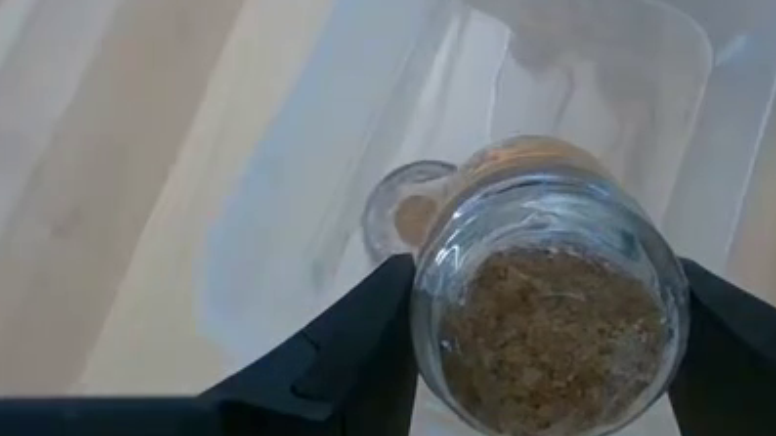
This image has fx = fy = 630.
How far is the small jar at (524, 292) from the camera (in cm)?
8.7
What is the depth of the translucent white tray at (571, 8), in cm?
25.5
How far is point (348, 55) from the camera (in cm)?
25.8
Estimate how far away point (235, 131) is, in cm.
24.9
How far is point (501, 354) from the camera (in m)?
0.083
